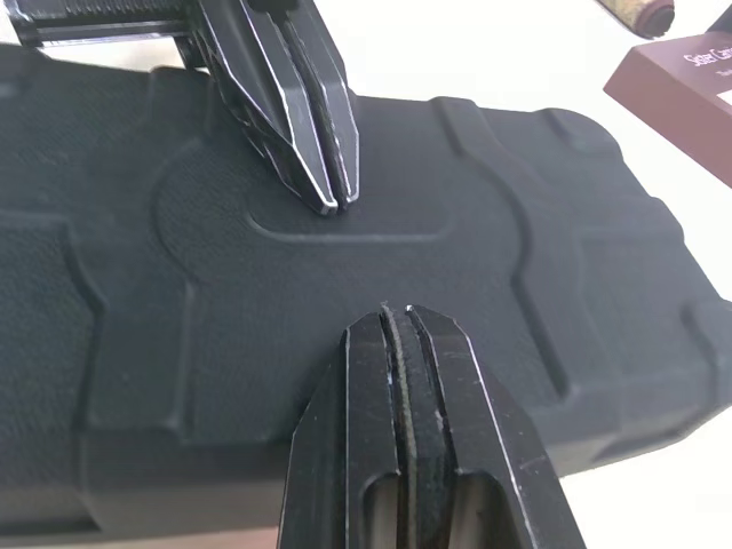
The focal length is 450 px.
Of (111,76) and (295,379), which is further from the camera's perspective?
(111,76)

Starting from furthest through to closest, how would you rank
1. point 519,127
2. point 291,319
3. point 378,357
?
1. point 519,127
2. point 291,319
3. point 378,357

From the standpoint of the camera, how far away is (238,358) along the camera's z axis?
0.090 meters

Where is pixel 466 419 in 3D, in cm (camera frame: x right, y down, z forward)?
(1.4, 2.0, 6.3)

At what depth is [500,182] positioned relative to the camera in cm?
14.2

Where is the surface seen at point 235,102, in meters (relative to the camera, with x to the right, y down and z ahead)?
(-0.036, -0.046, 0.121)

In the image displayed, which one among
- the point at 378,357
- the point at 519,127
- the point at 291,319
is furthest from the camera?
the point at 519,127

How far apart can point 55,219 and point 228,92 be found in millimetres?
54

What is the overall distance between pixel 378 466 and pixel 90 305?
69 mm

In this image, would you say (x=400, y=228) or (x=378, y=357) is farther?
(x=400, y=228)

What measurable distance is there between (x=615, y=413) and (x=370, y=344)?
6.9 centimetres

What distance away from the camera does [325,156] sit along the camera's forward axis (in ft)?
0.389

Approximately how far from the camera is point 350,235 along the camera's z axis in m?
0.114

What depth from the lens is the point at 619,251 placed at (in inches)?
5.35

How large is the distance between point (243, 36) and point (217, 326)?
0.080m

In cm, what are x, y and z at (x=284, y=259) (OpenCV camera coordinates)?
(-2.0, -0.4, 10.7)

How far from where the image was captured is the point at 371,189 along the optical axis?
12.4cm

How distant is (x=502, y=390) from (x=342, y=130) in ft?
0.263

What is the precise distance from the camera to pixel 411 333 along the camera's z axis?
0.079 m

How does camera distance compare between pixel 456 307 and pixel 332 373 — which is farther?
pixel 456 307

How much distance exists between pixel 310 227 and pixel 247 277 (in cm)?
2.1

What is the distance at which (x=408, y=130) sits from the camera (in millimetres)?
149

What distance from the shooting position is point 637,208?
0.151m
